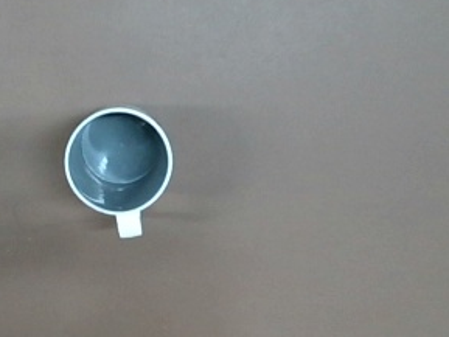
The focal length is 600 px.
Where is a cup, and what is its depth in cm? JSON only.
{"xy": [118, 152], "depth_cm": 55.6}
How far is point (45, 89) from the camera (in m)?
0.545
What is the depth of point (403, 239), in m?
0.579
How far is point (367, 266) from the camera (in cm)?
58.4
